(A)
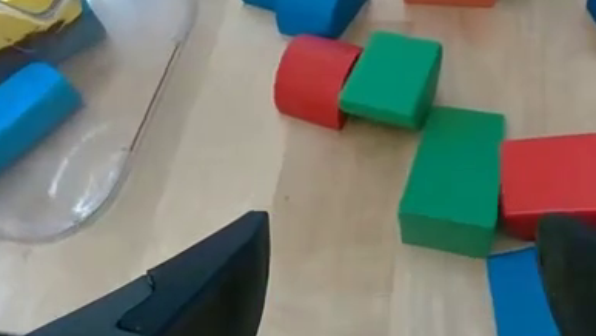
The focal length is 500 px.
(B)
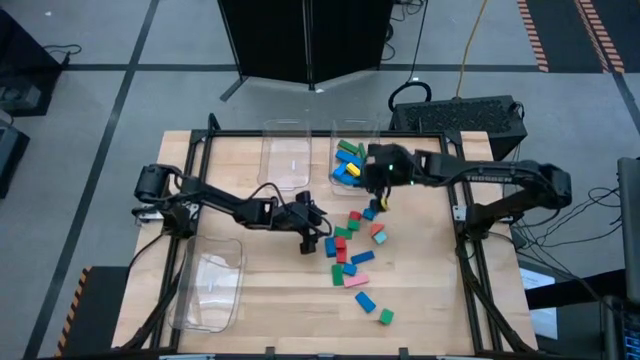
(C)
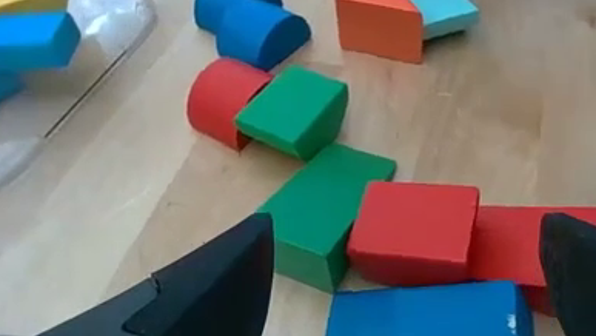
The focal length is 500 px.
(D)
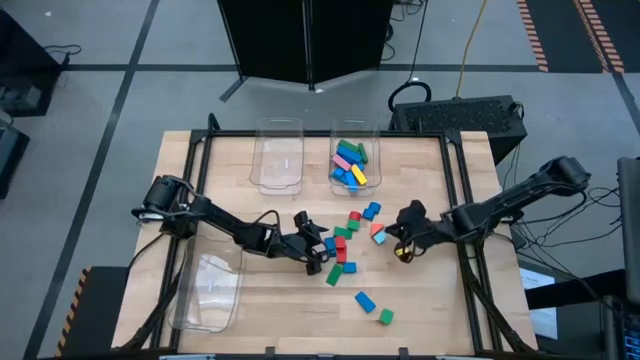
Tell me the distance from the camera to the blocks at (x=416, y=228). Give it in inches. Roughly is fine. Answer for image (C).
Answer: Looks like 6 in.
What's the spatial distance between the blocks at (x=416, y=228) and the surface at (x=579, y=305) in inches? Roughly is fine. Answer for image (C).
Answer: That's roughly 3 in.
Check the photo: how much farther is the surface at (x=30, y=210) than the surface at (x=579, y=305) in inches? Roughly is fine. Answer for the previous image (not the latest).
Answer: 5 in behind.
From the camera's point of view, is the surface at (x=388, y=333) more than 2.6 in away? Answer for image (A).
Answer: Yes.
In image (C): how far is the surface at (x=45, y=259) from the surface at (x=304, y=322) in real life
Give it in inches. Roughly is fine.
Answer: ~4 in
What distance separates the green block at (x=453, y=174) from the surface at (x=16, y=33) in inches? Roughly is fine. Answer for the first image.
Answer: About 8 in apart.
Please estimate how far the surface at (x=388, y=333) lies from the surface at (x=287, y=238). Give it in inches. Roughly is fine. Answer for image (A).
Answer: roughly 2 in
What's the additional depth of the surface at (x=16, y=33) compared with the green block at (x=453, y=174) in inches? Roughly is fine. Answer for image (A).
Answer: Roughly 3 in farther from the camera.
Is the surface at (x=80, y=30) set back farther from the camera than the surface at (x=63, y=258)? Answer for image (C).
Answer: Yes.
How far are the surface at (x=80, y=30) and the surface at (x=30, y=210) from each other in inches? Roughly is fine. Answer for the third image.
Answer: Estimated: 4 in.
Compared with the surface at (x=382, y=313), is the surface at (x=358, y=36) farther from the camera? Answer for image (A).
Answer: Yes.
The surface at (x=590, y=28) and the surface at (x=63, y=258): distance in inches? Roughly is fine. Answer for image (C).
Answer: It's about 10 in.
